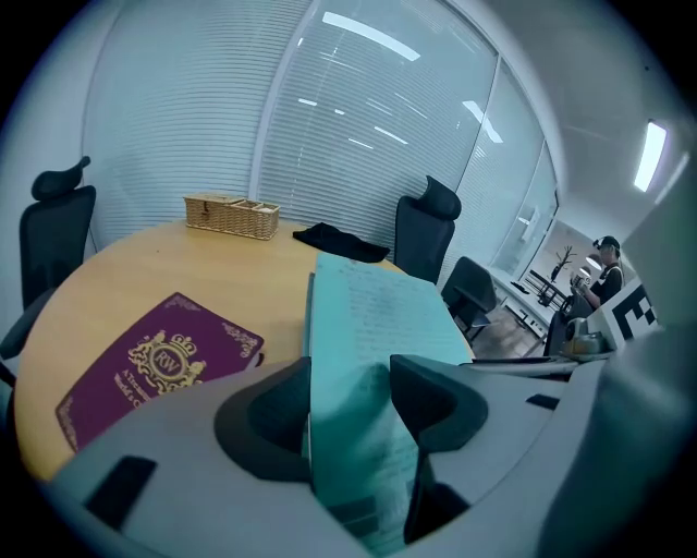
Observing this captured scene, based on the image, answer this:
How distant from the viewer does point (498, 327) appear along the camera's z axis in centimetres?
204.7

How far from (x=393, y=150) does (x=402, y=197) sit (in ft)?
0.79

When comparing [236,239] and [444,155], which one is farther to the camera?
[444,155]

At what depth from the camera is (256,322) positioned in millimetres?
225

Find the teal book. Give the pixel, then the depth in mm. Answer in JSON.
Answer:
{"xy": [370, 315], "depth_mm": 118}

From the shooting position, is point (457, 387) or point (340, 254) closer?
point (457, 387)

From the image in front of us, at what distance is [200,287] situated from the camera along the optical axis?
23.5 centimetres

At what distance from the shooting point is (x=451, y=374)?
56 millimetres

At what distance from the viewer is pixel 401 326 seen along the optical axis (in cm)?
12.1

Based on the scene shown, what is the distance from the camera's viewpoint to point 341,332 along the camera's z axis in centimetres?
10.4

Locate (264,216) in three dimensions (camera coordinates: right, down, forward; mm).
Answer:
(-242, -178, 423)

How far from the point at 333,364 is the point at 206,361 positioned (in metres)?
0.13

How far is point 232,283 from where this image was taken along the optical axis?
10.67 inches

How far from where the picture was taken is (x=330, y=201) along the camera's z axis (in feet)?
2.29

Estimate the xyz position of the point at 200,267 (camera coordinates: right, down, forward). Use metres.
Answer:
(-0.306, -0.023, 0.273)

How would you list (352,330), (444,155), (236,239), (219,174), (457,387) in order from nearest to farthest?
(457,387) < (352,330) < (236,239) < (219,174) < (444,155)

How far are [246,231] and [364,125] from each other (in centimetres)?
63.2

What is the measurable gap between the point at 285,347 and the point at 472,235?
1459 mm
